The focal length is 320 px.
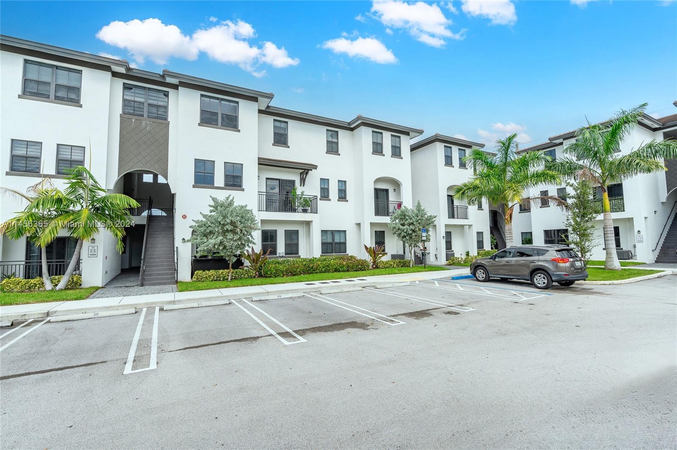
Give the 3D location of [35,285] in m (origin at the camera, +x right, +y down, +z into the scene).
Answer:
(-12.11, 2.40, 12.79)

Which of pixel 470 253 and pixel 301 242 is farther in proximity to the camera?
pixel 470 253

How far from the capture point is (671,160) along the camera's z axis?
2303 centimetres

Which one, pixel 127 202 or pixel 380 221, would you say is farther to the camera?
pixel 380 221

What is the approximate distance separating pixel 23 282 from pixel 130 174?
29.6 feet

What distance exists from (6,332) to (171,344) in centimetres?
481

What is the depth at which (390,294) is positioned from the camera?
12508mm

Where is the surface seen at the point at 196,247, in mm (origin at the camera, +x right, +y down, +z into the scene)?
(-7310, 1173, 16438)

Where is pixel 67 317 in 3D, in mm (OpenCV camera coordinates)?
(-7770, 2645, 9180)

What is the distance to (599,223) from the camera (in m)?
24.2

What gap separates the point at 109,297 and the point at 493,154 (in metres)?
21.2

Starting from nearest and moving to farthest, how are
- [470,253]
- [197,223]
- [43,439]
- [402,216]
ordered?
[43,439] < [197,223] < [402,216] < [470,253]

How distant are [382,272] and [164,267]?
447 inches

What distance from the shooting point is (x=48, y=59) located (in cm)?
1409

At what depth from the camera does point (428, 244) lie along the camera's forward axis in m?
24.9

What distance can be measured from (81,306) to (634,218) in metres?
31.1

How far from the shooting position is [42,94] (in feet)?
46.0

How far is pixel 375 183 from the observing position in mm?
23562

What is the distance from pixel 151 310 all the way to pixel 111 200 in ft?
19.2

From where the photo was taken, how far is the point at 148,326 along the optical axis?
26.6 ft

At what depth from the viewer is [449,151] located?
1018 inches

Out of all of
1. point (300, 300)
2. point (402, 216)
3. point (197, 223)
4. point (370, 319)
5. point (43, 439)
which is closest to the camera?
point (43, 439)
